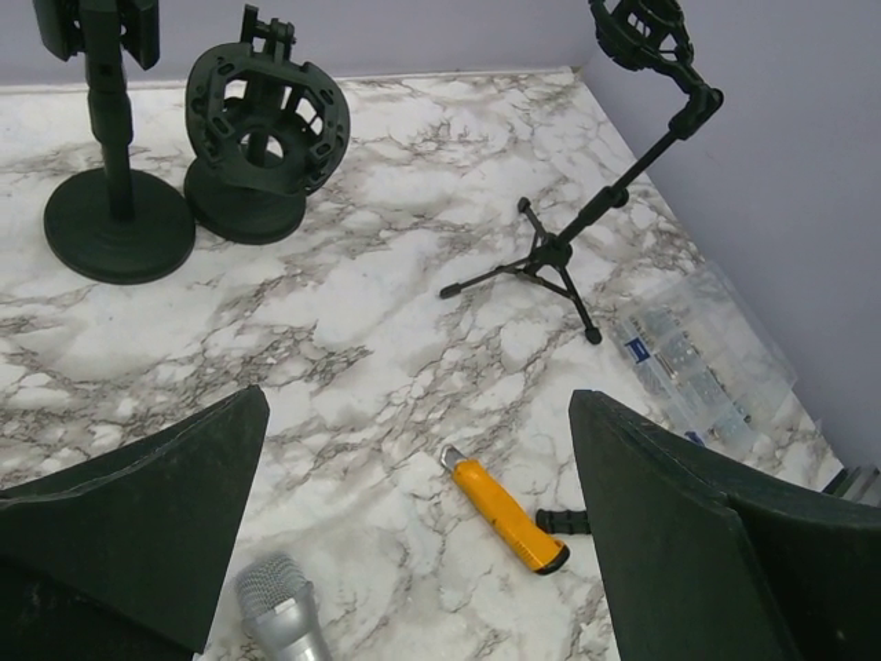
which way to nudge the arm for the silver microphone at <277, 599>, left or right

left

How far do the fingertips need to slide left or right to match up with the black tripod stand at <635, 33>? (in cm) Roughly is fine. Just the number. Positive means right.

15

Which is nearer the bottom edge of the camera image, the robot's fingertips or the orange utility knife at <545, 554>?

the orange utility knife at <545, 554>

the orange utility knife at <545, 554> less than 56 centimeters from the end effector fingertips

yes

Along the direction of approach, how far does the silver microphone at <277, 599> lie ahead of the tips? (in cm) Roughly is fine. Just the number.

1

